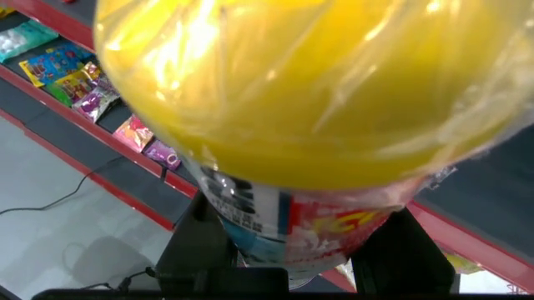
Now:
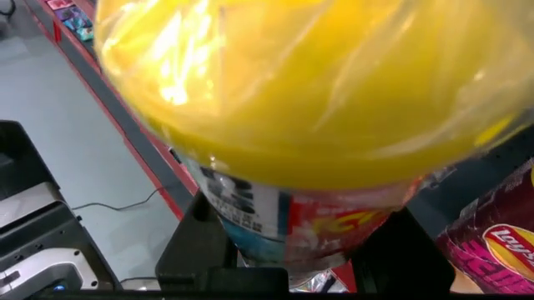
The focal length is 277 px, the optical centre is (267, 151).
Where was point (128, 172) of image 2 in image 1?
[44, 166]
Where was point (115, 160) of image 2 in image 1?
[21, 157]
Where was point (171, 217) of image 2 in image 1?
[111, 200]
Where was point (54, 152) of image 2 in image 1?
out of view
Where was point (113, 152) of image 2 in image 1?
[14, 148]
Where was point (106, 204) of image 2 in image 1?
[25, 206]
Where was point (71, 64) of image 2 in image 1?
out of view
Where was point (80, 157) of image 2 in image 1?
out of view
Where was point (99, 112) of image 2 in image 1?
out of view
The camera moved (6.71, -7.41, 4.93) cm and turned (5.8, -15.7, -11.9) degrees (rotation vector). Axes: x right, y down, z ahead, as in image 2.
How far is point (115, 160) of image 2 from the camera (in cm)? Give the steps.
Match in image 1: (21, 157)
Lens distortion: small
Corrected for the turn = (21, 157) rotated by (-5.8, 15.7, 11.9) degrees = (133, 146)
Parallax in x = 133 - 115 = 18 px
Pixels from centre = 133 - 267 = -134 px
Depth = (focal length * move right - pixels from centre * move ahead) / parallax = (277 * 6.71 - (-134) * 4.93) / 18 = (1858.67 - (-660.62)) / 18 = 2519.29 / 18 = 140.0 cm
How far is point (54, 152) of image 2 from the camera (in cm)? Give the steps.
Match in image 1: out of view, so can't triangulate
Estimated depth: about 144.5 cm
